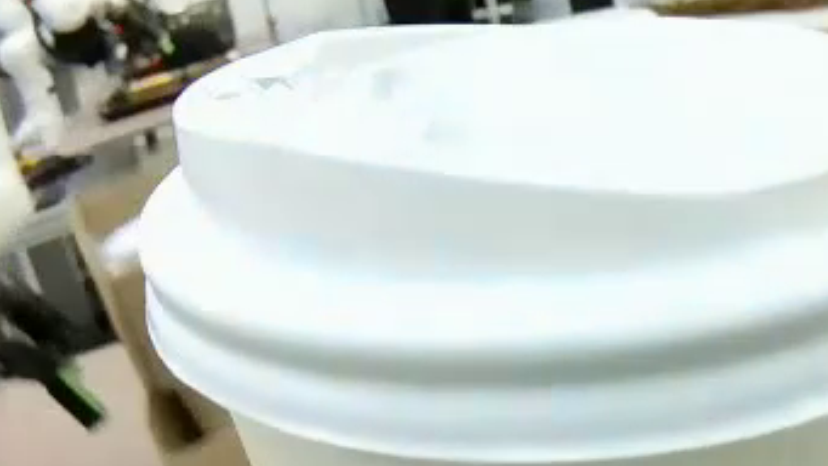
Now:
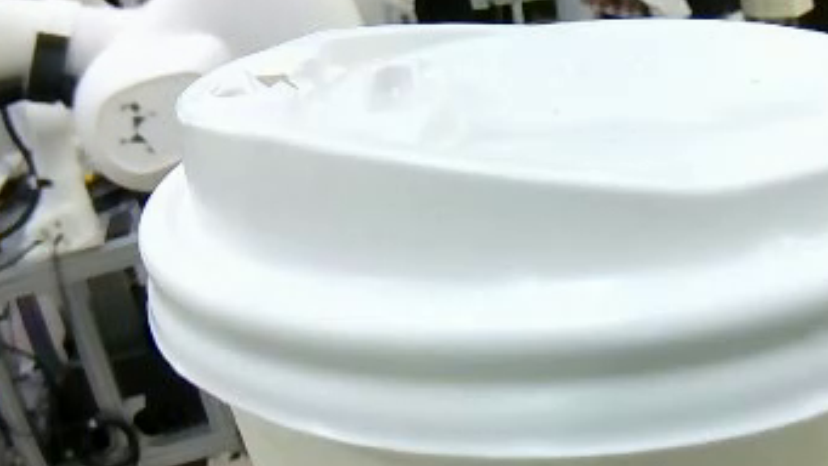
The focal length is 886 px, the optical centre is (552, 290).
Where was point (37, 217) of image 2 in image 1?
out of view
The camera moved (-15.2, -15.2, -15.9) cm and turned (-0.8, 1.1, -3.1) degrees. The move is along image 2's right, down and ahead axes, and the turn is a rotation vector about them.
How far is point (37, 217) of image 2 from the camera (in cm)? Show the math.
In image 1: out of view, so can't triangulate
Depth by eye ≈ 190.7 cm
